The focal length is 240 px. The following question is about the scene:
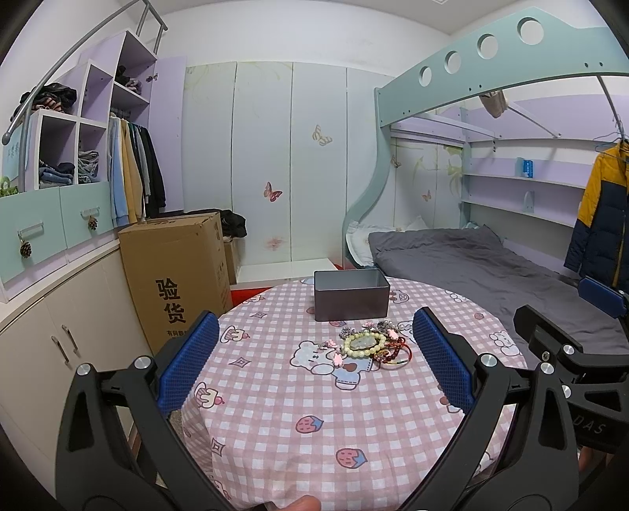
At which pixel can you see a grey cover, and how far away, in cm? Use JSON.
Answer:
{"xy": [491, 271], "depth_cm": 102.7}

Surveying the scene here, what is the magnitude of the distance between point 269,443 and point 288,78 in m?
1.814

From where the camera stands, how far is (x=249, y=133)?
1449 mm

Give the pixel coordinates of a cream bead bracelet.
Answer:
[364,343]

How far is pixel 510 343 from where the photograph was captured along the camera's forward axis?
0.300m

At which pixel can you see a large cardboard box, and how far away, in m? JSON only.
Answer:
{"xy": [177, 271], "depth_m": 0.878}

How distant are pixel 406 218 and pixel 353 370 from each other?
168.5cm

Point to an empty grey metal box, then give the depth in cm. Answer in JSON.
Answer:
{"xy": [351, 295], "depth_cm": 43.0}

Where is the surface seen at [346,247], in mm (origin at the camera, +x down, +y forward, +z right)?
(37, 1706, 209)

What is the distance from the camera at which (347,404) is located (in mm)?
249

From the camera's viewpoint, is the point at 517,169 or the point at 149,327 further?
the point at 517,169

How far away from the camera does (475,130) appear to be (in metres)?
1.324

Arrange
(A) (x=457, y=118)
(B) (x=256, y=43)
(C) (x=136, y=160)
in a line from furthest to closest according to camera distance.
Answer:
(A) (x=457, y=118) → (B) (x=256, y=43) → (C) (x=136, y=160)

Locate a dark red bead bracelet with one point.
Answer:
(395, 353)

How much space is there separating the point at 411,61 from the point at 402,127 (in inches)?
27.60

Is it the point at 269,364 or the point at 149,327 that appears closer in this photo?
the point at 269,364

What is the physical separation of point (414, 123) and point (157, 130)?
1829mm

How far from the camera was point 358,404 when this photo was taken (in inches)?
9.73

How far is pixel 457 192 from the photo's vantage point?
186.0cm

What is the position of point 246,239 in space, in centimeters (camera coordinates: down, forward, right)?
(-2.0, 161.6, -47.7)

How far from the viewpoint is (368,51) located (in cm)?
144.8

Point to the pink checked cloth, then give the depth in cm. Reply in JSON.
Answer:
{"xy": [299, 397], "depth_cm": 26.3}

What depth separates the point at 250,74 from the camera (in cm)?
133.4
